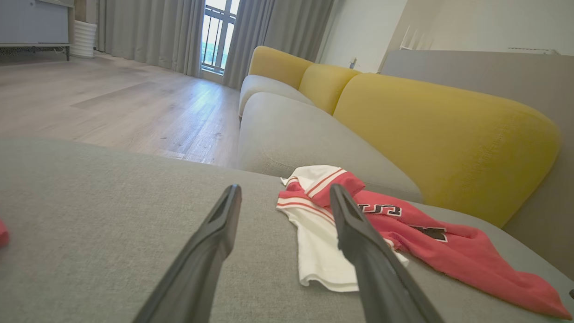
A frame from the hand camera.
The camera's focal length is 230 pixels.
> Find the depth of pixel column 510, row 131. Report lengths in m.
0.61 m.
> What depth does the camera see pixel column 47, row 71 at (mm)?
1659 mm.
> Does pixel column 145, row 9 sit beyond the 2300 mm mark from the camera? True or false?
True.
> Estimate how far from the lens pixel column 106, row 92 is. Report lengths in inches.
64 in.
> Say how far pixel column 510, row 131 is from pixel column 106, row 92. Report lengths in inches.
88 in.
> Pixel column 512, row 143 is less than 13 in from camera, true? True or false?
False.
